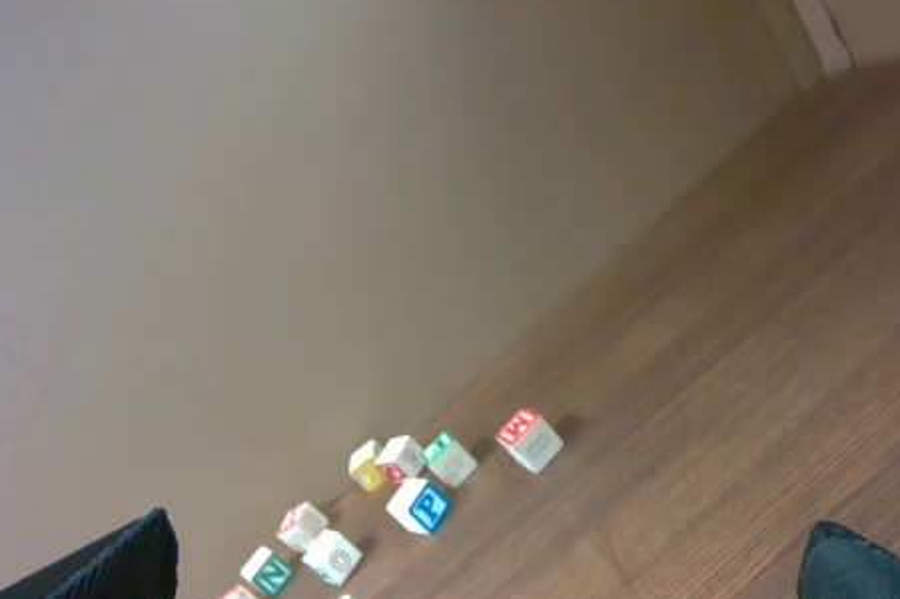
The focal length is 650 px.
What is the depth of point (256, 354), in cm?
59.7
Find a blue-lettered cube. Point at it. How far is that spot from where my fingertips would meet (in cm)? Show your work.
Where the fingertips would meet: at (487, 551), depth ≈ 9.5 cm
Blue-lettered cube: at (422, 504), depth ≈ 48.4 cm
Forward = object depth − fingertip depth = 48.4 − 9.5 = 38.9 cm
Right of the fingertips ≈ -5.0 cm
Down from the fingertips ≈ 10.7 cm
Straight-line distance = √(forward² + right² + down²) = √(38.9² + (-5.0)² + 10.7²) = 40.7 cm
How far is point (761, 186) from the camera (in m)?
0.565
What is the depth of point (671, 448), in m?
0.384
